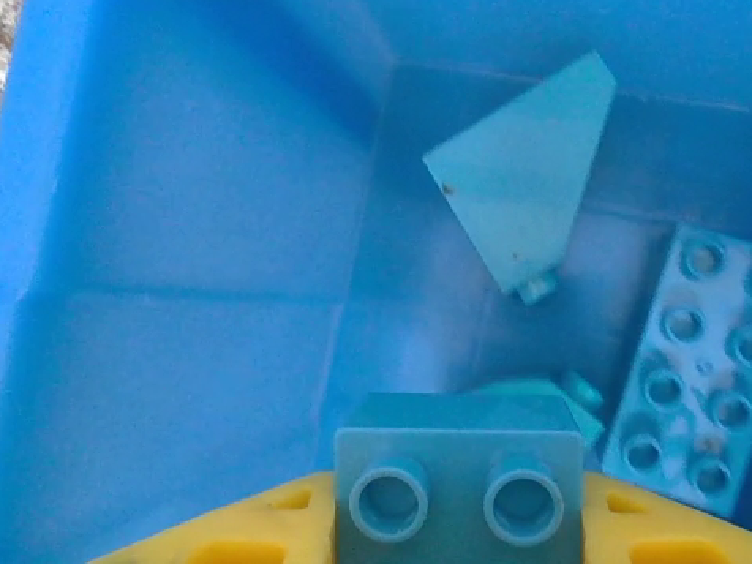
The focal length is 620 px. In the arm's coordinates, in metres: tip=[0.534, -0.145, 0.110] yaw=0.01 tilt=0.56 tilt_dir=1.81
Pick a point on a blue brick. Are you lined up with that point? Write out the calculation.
Blue brick: pixel (460, 485)
Spot straight below the gripper: (457, 510)
Offset right in the picture ≈ 0.003 m
Offset up in the picture ≈ 0.009 m
Picture right, in the arm's axes = (cos(yaw), sin(yaw)) = (cos(0.01), sin(0.01)) = (1.000, 0.010)
Picture up, in the arm's axes = (-sin(yaw), cos(yaw)) = (-0.010, 1.000)
Move = offset right * picture right + offset up * picture up = 0.003 * (1.000, 0.010) + 0.009 * (-0.010, 1.000) = (0.003, 0.009) m
Goal = tip + move = (0.534, -0.145) + (0.003, 0.009) = (0.537, -0.136) m
Distance to move = sqrt(0.003^2 + 0.009^2) = 0.009 m
Lined up (within 0.02 m)? 0.009 < 0.02, so yes
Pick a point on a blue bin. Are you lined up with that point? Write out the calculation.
Blue bin: pixel (221, 253)
Spot straight below the gripper: (457, 510)
Offset right in the picture ≈ -0.046 m
Offset up in the picture ≈ 0.041 m
Picture right, in the arm's axes = (cos(yaw), sin(yaw)) = (cos(0.01), sin(0.01)) = (1.000, 0.010)
Picture up, in the arm's axes = (-sin(yaw), cos(yaw)) = (-0.010, 1.000)
Move = offset right * picture right + offset up * picture up = -0.046 * (1.000, 0.010) + 0.041 * (-0.010, 1.000) = (-0.046, 0.041) m
Goal = tip + move = (0.534, -0.145) + (-0.046, 0.041) = (0.488, -0.104) m
Distance to move = sqrt((-0.046)^2 + 0.041^2) = 0.062 m
Lined up (within 0.02 m)? 0.062 >= 0.02, so no
